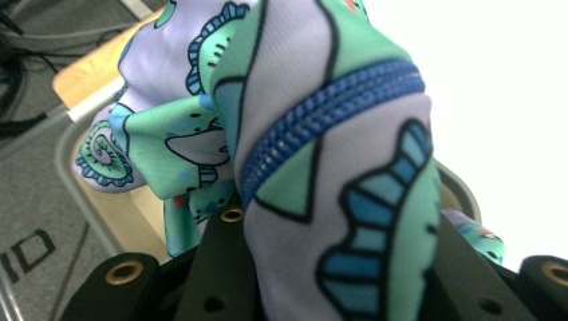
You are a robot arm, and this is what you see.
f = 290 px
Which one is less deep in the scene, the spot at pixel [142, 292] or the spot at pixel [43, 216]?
spot at pixel [142, 292]

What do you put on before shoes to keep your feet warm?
Socks

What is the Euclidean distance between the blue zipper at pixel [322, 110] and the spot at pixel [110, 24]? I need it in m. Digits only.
1.665

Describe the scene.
A black gripper is close to a bunched piece of lavender and mint-green fabric with dark outlines and a blue zipper. Behind it is a pale container with more of the same fabric, next to a bright white surface. Grey flooring with some dark lettering and cables shows on the left.

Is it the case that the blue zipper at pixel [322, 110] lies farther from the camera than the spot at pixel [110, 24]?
no

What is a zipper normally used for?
It is used to open and close two edges of fabric.

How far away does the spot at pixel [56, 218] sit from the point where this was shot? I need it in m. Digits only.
1.007

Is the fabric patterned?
Yes, it is patterned.

